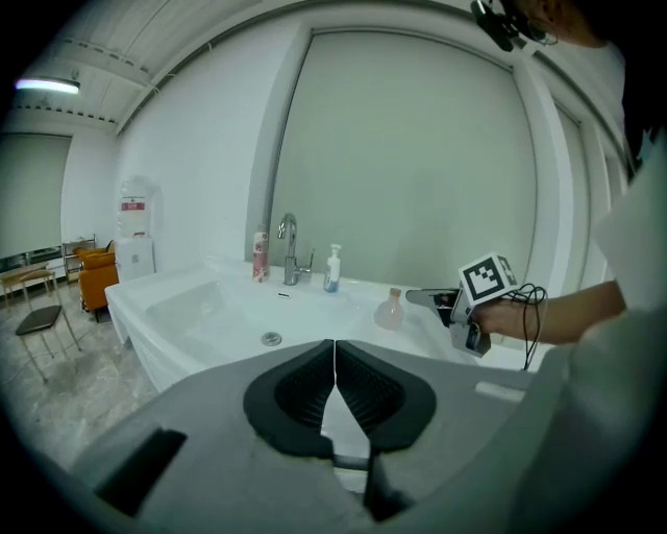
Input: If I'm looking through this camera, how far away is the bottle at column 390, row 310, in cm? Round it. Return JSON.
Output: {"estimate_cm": 40}
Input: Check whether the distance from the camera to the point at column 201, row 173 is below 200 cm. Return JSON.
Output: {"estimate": true}
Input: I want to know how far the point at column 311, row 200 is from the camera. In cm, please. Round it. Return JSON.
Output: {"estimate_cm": 76}
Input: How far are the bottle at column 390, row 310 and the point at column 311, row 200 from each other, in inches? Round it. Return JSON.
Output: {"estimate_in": 25}
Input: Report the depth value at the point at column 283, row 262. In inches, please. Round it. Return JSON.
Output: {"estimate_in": 32}
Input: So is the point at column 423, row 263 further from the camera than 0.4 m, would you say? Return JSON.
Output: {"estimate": true}
